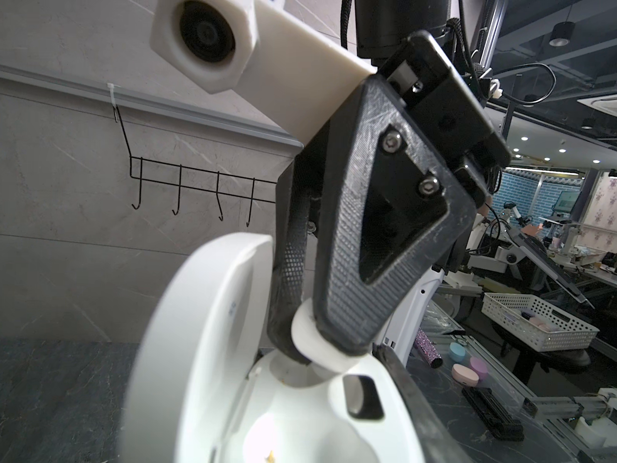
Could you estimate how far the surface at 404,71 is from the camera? Approximately 98 mm.
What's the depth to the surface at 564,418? 604 mm, roughly.
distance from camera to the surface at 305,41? That's 100 mm.
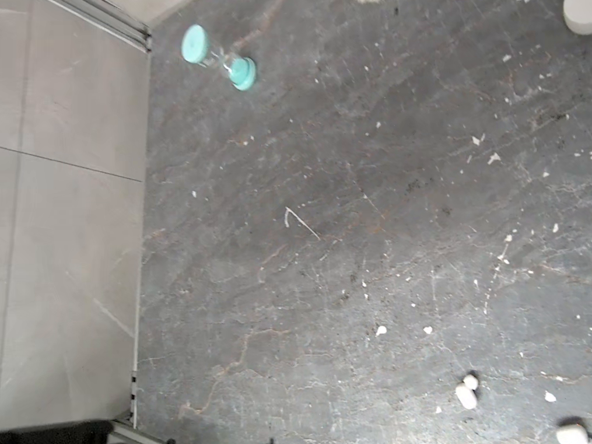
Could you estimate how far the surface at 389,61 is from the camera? Approximately 455 mm.
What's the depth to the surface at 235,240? 579 mm, roughly.
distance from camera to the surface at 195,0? That's 714 mm.
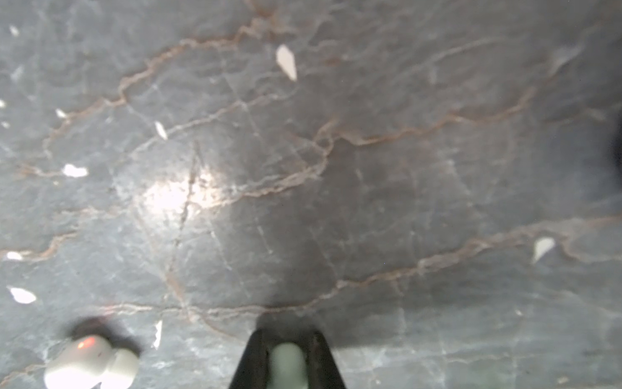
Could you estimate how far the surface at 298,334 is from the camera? Approximately 96 mm.
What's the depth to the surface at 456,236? 77 mm, roughly.
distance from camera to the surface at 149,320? That's 93 mm.
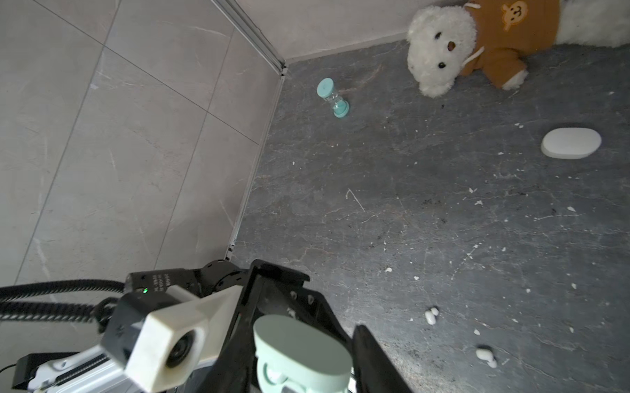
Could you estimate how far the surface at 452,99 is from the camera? Approximately 503 mm.
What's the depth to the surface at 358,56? 664 mm, roughly.
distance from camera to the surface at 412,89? That's 555 mm.
